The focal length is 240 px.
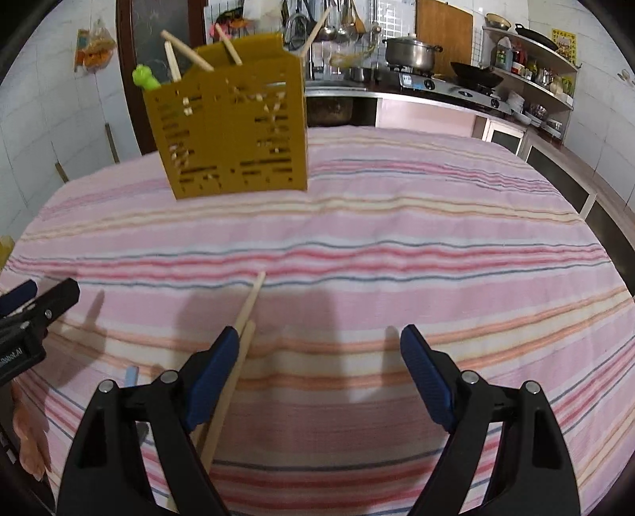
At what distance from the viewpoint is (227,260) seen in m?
0.168

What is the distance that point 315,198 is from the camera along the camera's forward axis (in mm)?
221

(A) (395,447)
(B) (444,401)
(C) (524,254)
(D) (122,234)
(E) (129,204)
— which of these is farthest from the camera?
(E) (129,204)

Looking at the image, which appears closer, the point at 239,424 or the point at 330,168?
the point at 239,424

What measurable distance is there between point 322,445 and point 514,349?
0.426ft

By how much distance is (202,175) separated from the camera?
0.722 feet

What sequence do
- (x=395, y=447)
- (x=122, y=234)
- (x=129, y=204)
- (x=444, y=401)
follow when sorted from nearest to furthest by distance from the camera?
(x=444, y=401) < (x=395, y=447) < (x=122, y=234) < (x=129, y=204)

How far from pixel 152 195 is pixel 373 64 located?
1.430m

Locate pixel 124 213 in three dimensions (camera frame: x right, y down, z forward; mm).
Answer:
(-233, -57, 222)

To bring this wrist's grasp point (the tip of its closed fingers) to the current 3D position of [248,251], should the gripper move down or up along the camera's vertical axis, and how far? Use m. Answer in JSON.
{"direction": "up", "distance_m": 0.043}

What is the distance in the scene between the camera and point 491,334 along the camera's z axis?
0.399 feet

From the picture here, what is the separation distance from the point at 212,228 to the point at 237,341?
0.121 m

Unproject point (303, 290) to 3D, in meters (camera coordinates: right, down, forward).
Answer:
(-0.009, 0.018, 0.150)

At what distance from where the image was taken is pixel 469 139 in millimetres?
355

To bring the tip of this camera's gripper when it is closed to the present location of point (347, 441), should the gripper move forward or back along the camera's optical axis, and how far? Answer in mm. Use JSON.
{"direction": "back", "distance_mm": 38}

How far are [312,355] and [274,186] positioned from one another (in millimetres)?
172

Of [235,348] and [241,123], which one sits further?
[241,123]

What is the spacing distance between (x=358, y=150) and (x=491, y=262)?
210mm

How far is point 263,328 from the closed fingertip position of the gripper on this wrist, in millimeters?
32

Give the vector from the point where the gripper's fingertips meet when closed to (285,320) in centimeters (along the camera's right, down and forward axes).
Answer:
(-2.0, -0.2, 0.7)

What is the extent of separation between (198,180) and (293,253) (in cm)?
14.4

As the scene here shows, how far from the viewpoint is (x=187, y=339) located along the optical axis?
126 mm

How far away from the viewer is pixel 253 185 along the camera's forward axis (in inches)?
9.17

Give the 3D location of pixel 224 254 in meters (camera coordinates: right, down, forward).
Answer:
(-0.070, -0.005, 0.173)

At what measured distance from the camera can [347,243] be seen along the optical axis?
0.176 metres

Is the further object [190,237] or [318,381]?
[190,237]

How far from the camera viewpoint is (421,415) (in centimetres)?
9.6
